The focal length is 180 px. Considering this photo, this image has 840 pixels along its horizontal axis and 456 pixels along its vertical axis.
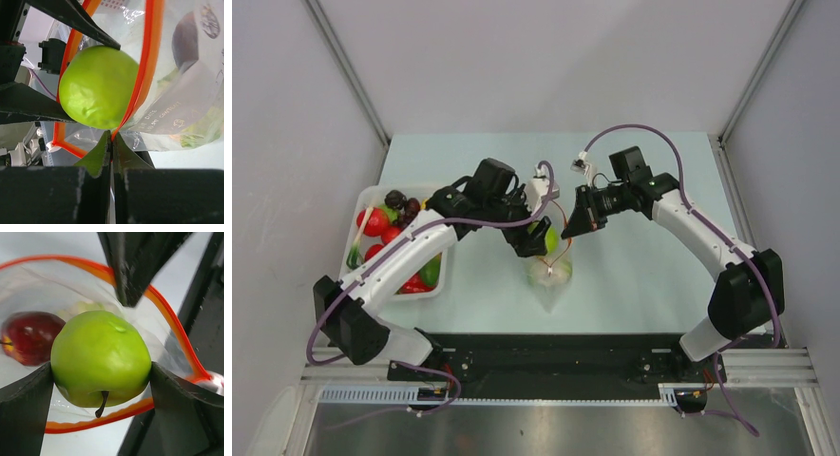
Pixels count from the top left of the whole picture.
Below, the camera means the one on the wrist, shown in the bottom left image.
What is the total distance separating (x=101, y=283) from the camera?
13.61 inches

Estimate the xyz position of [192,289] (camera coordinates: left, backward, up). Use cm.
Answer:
(-17.3, -39.7, 11.9)

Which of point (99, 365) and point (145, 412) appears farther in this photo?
point (145, 412)

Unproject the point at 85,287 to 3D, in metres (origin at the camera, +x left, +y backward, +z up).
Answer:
(0.050, -0.341, 0.107)

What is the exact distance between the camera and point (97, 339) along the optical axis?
11.6 centimetres

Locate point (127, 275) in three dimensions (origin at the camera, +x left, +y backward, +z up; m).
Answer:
(-0.010, -0.117, 0.044)

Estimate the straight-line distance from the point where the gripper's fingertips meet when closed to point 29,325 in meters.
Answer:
0.114

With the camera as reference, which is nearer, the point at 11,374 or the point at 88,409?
the point at 11,374

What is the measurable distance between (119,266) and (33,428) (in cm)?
10.9

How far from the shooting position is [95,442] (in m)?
0.364

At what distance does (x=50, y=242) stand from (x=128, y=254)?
284mm

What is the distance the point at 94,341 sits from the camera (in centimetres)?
11.6

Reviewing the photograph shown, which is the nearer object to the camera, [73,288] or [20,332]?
[20,332]

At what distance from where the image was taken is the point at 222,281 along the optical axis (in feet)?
1.298

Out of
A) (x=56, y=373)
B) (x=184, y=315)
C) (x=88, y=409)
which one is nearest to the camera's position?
(x=56, y=373)

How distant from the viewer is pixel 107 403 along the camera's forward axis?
0.451 ft

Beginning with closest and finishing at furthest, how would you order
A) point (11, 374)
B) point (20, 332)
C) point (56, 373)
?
point (56, 373) → point (20, 332) → point (11, 374)

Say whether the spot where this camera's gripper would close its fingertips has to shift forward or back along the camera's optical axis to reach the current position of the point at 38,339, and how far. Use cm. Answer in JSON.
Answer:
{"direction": "forward", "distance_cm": 6.3}

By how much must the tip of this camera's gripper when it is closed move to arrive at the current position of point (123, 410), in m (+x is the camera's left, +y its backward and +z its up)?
(-0.031, -0.224, -0.119)

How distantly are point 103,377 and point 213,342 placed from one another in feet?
1.232

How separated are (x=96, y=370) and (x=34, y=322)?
0.137 metres

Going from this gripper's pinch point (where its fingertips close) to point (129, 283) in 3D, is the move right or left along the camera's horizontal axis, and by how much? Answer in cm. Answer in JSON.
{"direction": "right", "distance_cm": 2.0}

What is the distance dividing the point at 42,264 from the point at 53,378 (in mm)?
269

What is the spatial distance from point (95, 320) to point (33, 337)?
0.382 ft

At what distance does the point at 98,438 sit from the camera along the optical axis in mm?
365

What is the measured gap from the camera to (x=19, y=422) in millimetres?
85

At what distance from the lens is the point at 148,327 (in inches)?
14.86
